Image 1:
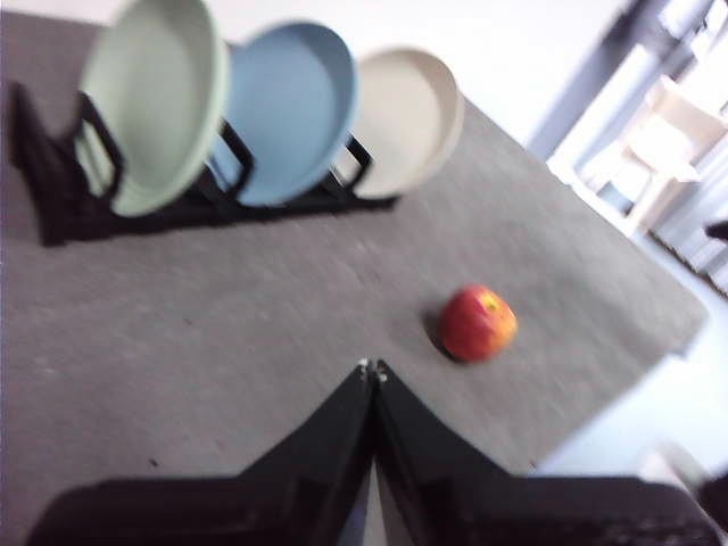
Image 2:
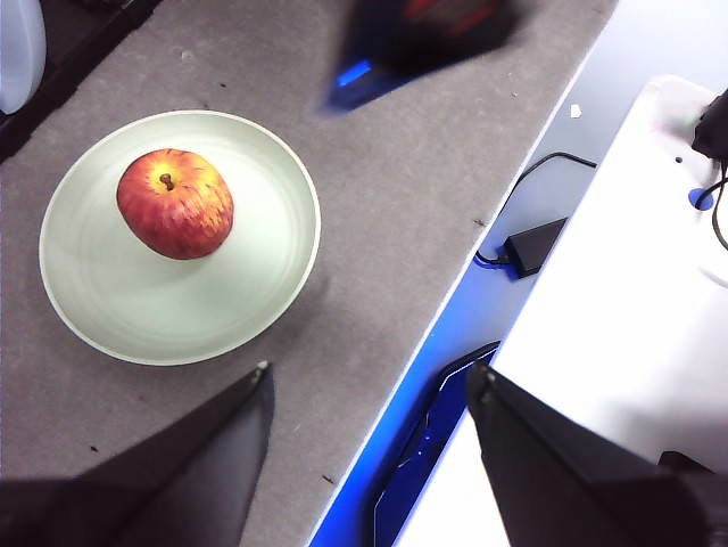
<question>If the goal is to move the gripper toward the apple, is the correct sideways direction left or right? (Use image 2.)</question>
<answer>left</answer>
